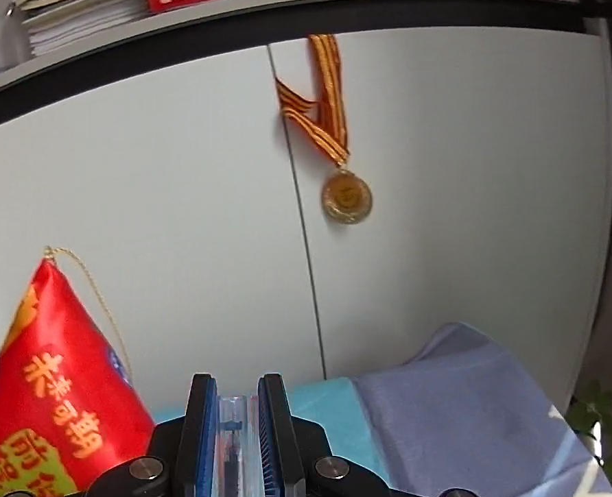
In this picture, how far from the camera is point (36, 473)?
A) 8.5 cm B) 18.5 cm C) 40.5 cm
B) 18.5 cm
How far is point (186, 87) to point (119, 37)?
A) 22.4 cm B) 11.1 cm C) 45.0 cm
B) 11.1 cm
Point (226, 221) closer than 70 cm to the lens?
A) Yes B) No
A) Yes
